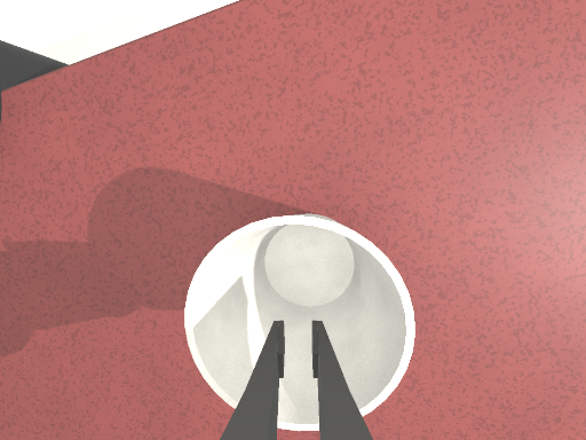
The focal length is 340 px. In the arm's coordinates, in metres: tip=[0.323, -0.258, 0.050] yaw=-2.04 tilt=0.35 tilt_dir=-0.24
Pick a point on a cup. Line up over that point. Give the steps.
Cup: pixel (298, 296)
Spot straight below the gripper: (308, 276)
Offset right in the image ≈ -0.006 m
Offset up in the image ≈ -0.012 m
Image right, in the arm's axes = (cos(yaw), sin(yaw)) = (cos(-2.04), sin(-2.04)) = (-0.452, -0.892)
Image up, in the arm's axes = (-sin(yaw), cos(yaw)) = (0.892, -0.452)
Move = offset right · image right + offset up · image up = -0.006 · (-0.452, -0.892) + (-0.012) · (0.892, -0.452) = (-0.008, 0.011) m
Goal = tip + move = (0.323, -0.258) + (-0.008, 0.011) = (0.315, -0.247) m
Distance to move = √((-0.008)² + 0.011²) = 0.014 m
Already lined up (within 0.02 m)? 0.014 < 0.02, so yes
